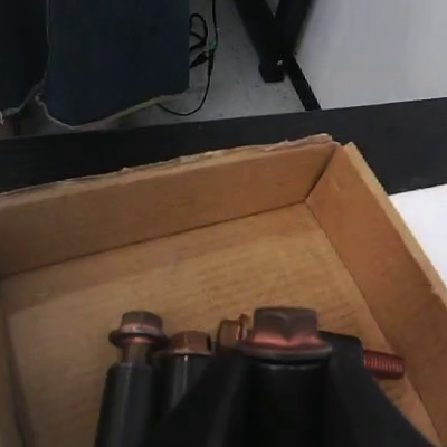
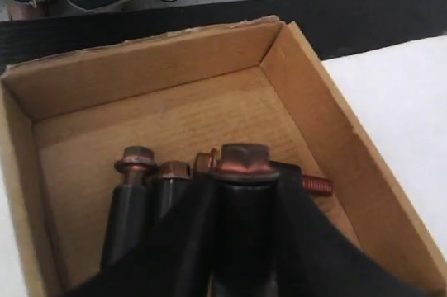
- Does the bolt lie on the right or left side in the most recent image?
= left
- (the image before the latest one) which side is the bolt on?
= left
